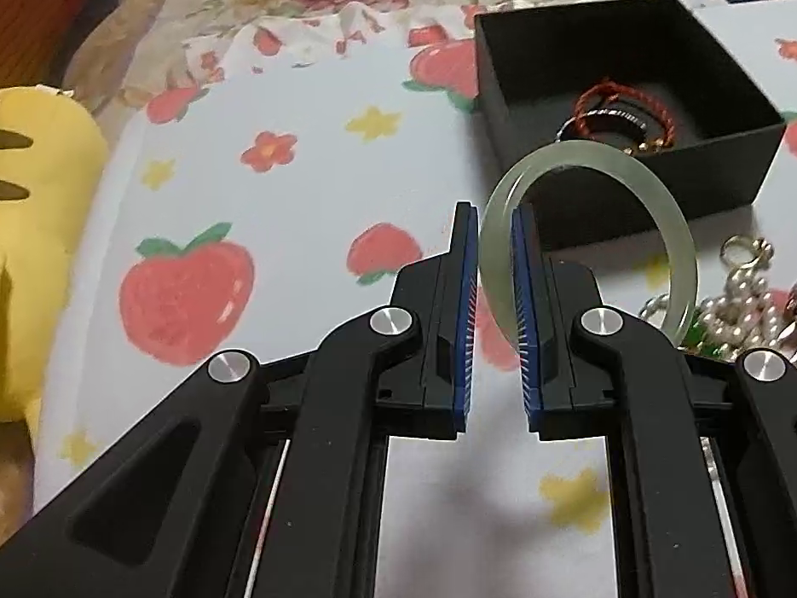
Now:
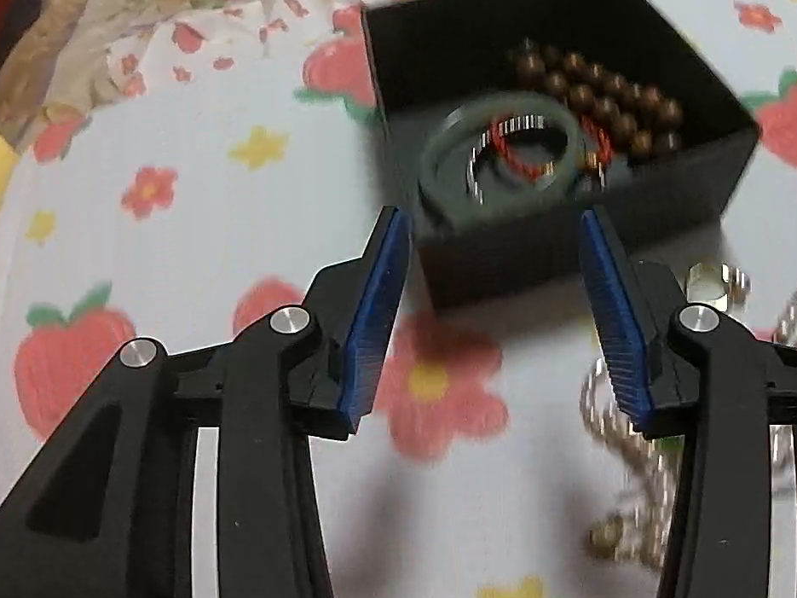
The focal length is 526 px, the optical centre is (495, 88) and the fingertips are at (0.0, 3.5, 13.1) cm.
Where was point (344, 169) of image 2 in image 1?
[449, 146]
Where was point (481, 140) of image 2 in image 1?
[568, 128]
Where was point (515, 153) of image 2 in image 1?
[599, 138]
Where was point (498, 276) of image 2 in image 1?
[583, 229]
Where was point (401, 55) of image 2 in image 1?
[502, 53]
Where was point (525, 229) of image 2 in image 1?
[610, 185]
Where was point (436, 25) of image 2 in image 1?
[531, 31]
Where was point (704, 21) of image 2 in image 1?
[749, 52]
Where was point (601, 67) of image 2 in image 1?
[663, 83]
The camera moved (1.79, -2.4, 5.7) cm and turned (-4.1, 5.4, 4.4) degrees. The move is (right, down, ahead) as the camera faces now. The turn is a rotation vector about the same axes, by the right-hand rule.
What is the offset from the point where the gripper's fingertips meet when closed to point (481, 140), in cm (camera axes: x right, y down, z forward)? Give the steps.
Match in image 1: (568, 128)
Lens distortion: small
Corrected for the turn = (568, 128) rotated by (4.1, -5.4, -4.4) degrees = (519, 86)
Parallax in y = 86 - 140 = -54 px
Pixels from centre = 86 - 88 = -2 px
Depth = (focal length * move down - pixels from centre * move ahead) / parallax = (526 * (-2.4) - (-2) * 5.7) / (-54) = (-1262.4 - (-11.4)) / (-54) = -1251 / (-54) = 23.2 cm
Right of the camera = (x - centre x) * depth / focal length = (481 - 495) * 23.2 / 526 = -0.6 cm
Down from the camera = (y - centre y) * depth / focal length = (140 - 88) * 23.2 / 526 = 2.3 cm
From the fingertips = (right, down, depth) - fingertips = (-0.6, 2.3, 23.2) - (0.0, 3.5, 13.1) = (-0.6, -1.2, 10.1) cm
Is that point where the fingertips would close? no
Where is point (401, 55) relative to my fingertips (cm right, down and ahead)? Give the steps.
Match in image 1: (502, 53)
Lens distortion: small
Corrected for the turn = (502, 53) rotated by (4.1, -5.4, -4.4) degrees = (448, 16)
Parallax in x = 448 - 401 = 47 px
Pixels from centre = 448 - 495 = -47 px
Depth = (focal length * move right - pixels from centre * move ahead) / parallax = (526 * 1.79 - (-47) * 5.7) / 47 = (941.54 - (-267.9)) / 47 = 1209.44 / 47 = 25.7 cm
Right of the camera = (x - centre x) * depth / focal length = (401 - 495) * 25.7 / 526 = -4.6 cm
Down from the camera = (y - centre y) * depth / focal length = (55 - 88) * 25.7 / 526 = -1.6 cm
From the fingertips = (right, down, depth) - fingertips = (-4.6, -1.6, 25.7) - (0.0, 3.5, 13.1) = (-4.6, -5.1, 12.6) cm
Is that point where the fingertips would close? no
